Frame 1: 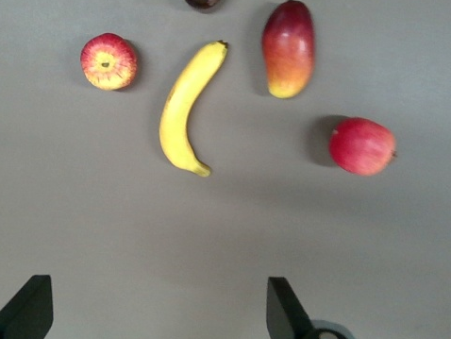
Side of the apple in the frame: left.
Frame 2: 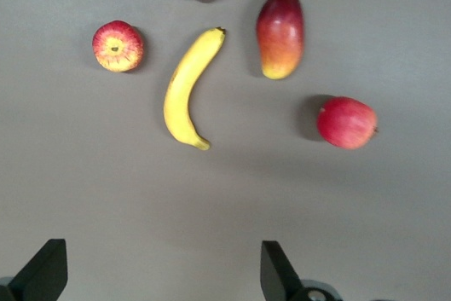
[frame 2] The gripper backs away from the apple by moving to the right.
